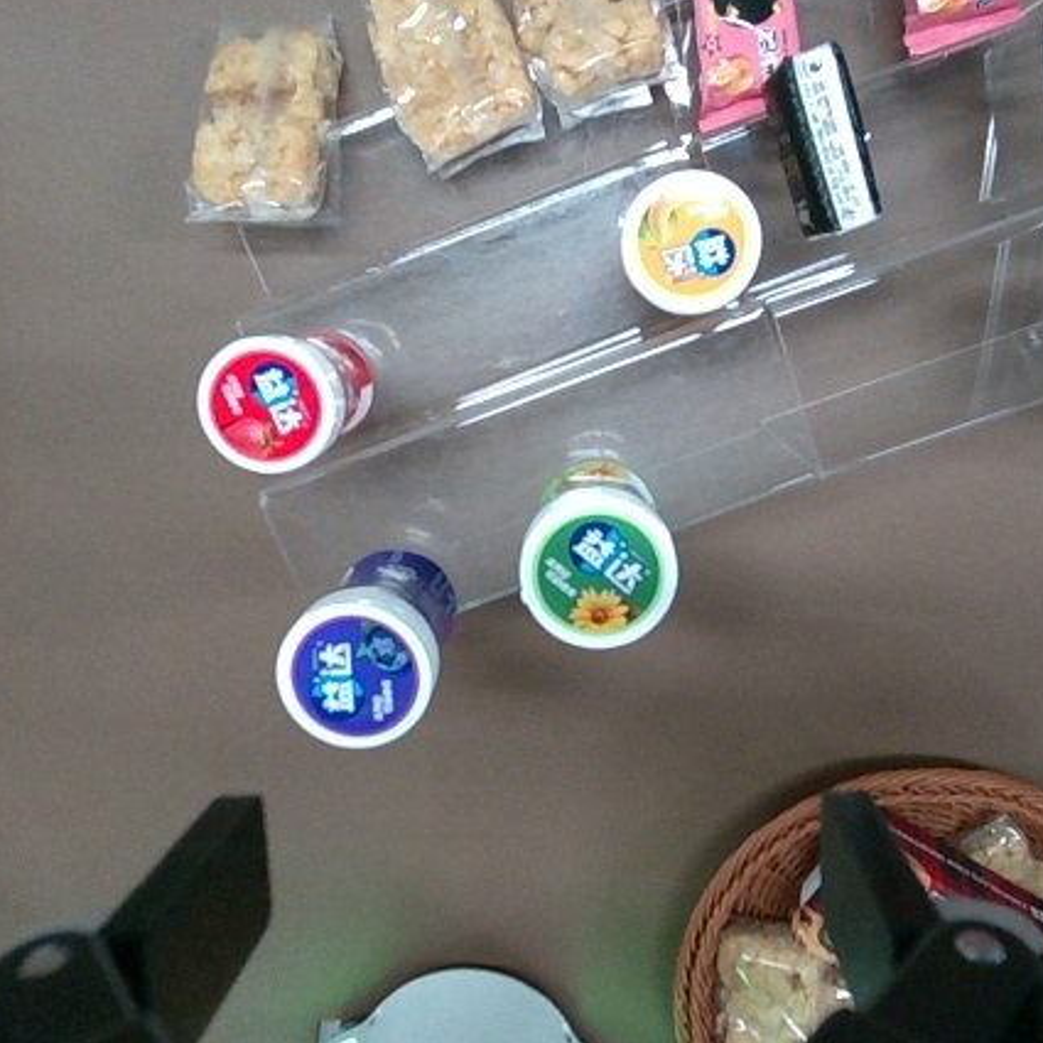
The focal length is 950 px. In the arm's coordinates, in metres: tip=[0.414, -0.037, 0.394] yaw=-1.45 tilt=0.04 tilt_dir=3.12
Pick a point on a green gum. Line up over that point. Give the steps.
Green gum: pixel (602, 570)
Going straight down, the gripper lands at: (588, 551)
Error right in the image ≈ 0.004 m
Error up in the image ≈ -0.007 m
Image right, in the arm's axes = (cos(yaw), sin(yaw)) = (cos(-1.45), sin(-1.45)) = (0.121, -0.993)
Image up, in the arm's axes = (-sin(yaw), cos(yaw)) = (0.993, 0.121)
Move = error right × image right + error up × image up = 0.004 × (0.121, -0.993) + (-0.007) × (0.993, 0.121) = (-0.006, -0.005) m
Goal = tip + move = (0.414, -0.037) + (-0.006, -0.005) = (0.408, -0.042) m
Length of the move = √((-0.006)² + (-0.005)²) = 0.008 m
Already lined up (within 0.02 m)? 0.008 < 0.02, so yes
